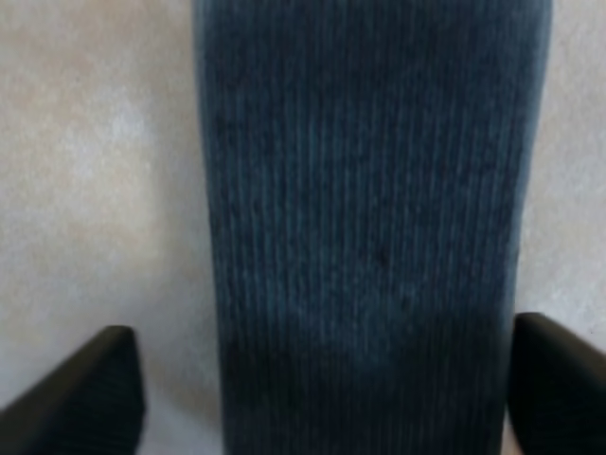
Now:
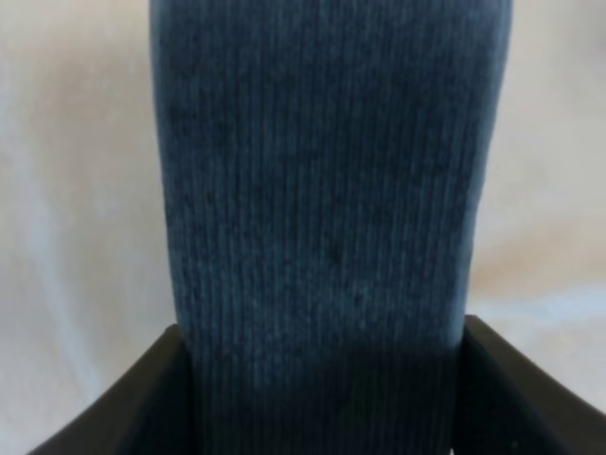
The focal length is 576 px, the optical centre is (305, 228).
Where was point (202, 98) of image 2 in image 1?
moved
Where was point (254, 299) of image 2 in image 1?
moved
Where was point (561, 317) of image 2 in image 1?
out of view
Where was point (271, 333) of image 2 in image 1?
moved
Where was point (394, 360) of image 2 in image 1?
moved
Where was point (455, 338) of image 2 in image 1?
moved
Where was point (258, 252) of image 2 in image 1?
moved
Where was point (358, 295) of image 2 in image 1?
moved
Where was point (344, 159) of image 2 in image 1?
moved
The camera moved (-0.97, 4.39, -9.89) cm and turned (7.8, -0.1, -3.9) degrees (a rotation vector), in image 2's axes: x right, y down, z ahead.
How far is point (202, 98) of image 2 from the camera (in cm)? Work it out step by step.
Match in image 1: it moved, so can't triangulate
Depth ≈ 8.5 cm
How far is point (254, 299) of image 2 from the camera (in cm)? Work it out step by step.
Match in image 1: it moved, so can't triangulate
Depth ≈ 9.3 cm
